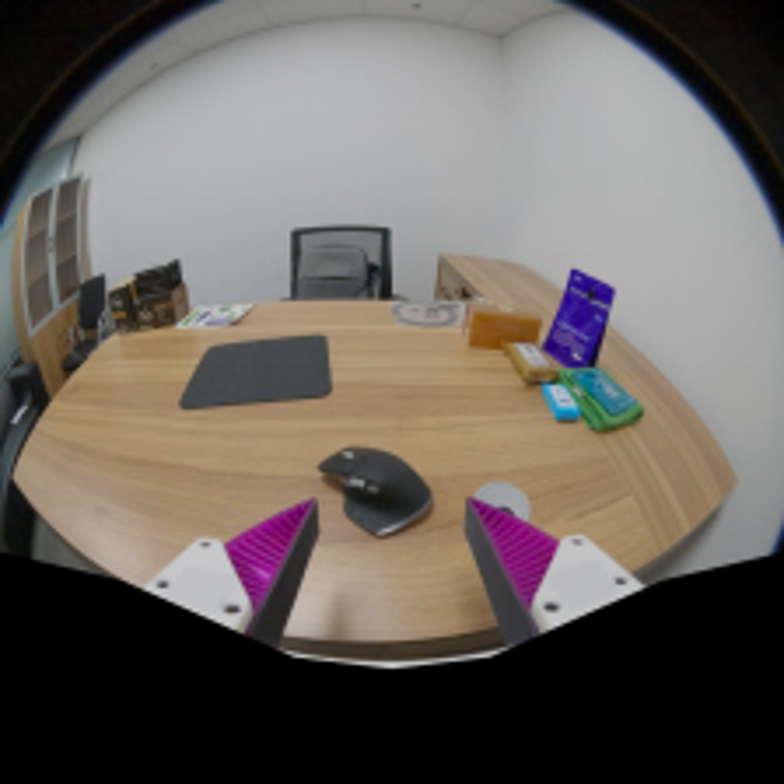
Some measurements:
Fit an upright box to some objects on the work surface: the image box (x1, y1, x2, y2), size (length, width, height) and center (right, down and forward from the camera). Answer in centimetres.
- black computer mouse: [318, 448, 434, 536]; [10.3, 7.2, 4.3]; [-1.7, 9.4, 30.0] cm

